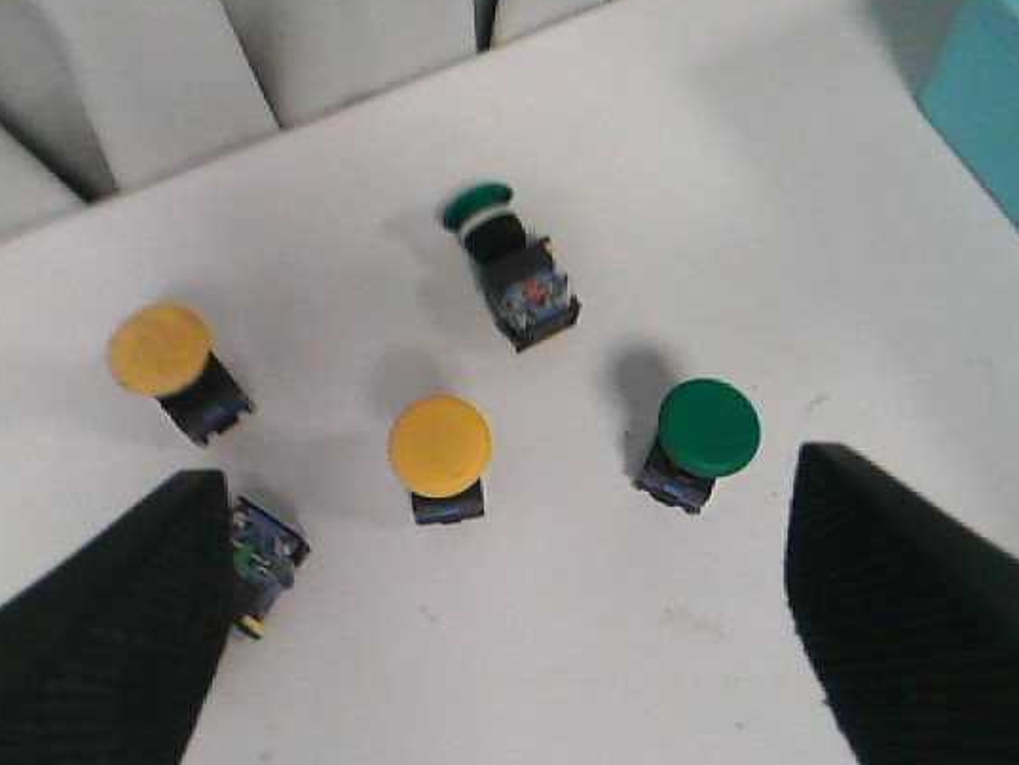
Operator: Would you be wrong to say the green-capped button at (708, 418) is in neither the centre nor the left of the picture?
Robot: no
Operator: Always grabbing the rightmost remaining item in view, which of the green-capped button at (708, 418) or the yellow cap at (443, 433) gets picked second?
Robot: the yellow cap
